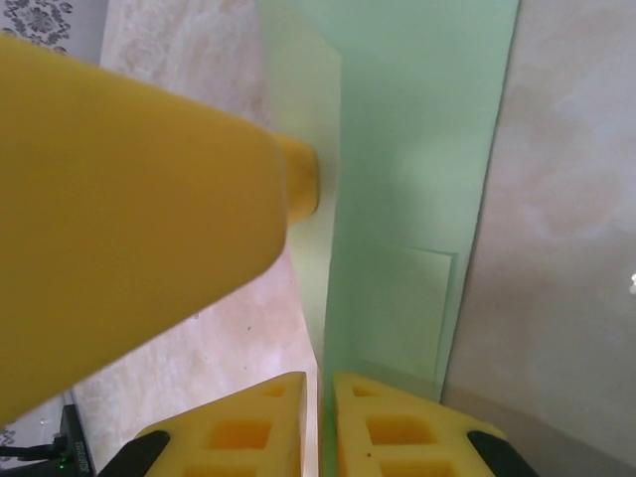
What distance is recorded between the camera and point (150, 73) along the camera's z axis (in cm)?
29.6

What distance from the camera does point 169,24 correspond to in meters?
0.271

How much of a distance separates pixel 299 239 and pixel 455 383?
0.065m

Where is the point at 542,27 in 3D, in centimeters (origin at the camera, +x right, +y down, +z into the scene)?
(4.4, -4.2, 7.6)

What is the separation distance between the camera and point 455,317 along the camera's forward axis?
8.4cm

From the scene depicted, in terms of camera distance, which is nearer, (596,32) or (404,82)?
(596,32)

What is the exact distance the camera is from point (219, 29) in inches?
7.89

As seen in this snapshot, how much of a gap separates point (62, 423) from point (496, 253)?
449 millimetres

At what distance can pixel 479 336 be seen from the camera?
0.259ft

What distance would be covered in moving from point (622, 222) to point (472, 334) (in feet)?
0.110

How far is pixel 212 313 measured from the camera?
172 mm

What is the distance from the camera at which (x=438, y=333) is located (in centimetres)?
8.6

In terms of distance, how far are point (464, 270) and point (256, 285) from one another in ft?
0.275

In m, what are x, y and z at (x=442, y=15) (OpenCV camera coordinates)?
(0.029, -0.054, 0.091)

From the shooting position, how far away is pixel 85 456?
32.3 centimetres

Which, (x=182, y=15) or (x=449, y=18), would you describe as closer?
(x=449, y=18)

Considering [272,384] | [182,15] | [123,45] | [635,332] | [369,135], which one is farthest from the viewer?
[123,45]
